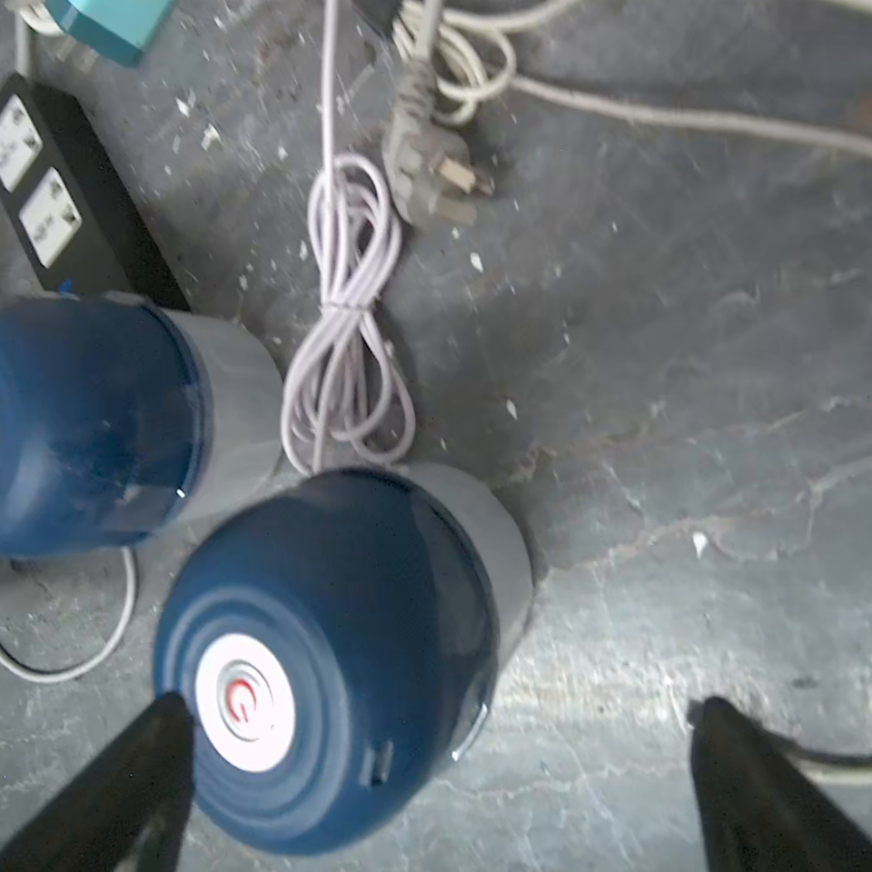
How far up or down in the gripper frame must the TCP shift to be aligned with the black power strip?
37 mm up
Does the TCP fall short of the black power strip after 500 mm along its heading?
no
Tell me which way, left or right, the TCP should go for the black power strip.
left
